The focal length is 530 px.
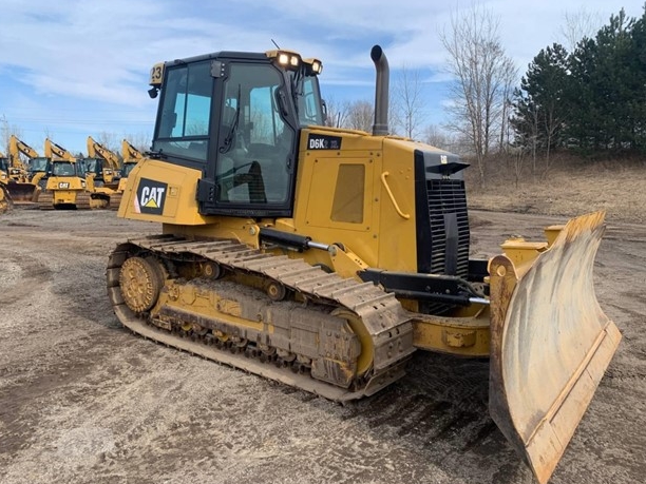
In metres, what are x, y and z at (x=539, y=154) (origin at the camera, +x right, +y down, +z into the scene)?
(13.07, -5.28, 31.62)

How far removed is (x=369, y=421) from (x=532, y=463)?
1.30m

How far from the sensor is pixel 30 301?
764 cm

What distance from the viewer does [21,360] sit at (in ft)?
17.4

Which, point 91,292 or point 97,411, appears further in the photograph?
point 91,292

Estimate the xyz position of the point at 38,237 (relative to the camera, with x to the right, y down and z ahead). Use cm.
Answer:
(-798, -12, 1485)

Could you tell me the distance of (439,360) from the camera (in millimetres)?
5255

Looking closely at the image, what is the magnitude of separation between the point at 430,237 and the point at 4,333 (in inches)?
196

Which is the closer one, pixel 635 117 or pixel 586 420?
pixel 586 420

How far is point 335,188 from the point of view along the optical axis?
509 cm

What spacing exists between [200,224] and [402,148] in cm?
236

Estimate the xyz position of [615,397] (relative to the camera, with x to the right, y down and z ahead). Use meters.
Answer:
(2.48, 1.31, 4.43)

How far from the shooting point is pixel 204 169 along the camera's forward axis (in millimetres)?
5582

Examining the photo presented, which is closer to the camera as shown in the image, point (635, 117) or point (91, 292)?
point (91, 292)

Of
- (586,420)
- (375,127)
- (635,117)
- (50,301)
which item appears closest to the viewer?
(586,420)

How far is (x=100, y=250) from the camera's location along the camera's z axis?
12.2 metres

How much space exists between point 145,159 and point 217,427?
11.7ft

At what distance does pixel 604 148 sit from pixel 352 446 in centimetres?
2941

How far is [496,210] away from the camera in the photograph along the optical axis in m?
22.4

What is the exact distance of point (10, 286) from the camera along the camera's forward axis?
28.3ft

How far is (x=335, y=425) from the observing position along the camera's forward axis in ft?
12.9

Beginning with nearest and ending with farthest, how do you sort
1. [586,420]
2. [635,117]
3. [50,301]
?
1. [586,420]
2. [50,301]
3. [635,117]

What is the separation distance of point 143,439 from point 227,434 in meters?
0.59
